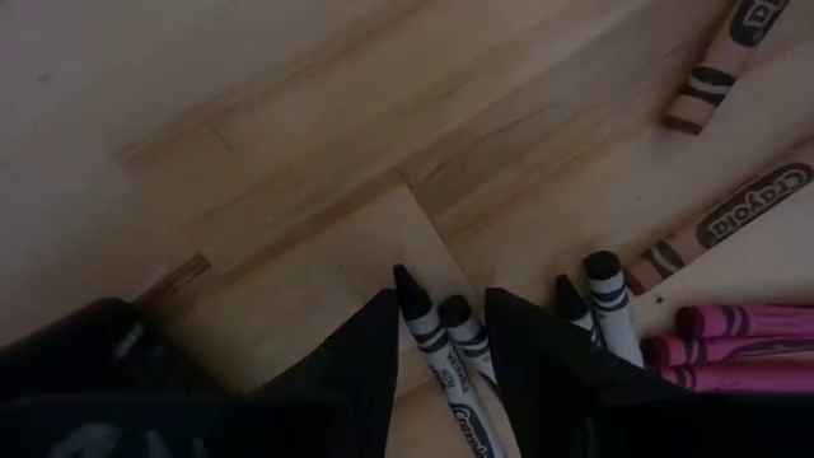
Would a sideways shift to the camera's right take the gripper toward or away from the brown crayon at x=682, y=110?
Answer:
Toward.
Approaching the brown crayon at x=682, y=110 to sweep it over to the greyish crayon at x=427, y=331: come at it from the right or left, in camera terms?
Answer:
Right.
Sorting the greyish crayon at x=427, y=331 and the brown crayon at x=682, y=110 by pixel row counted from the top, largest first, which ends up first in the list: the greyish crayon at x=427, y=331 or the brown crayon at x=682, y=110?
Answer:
The greyish crayon.
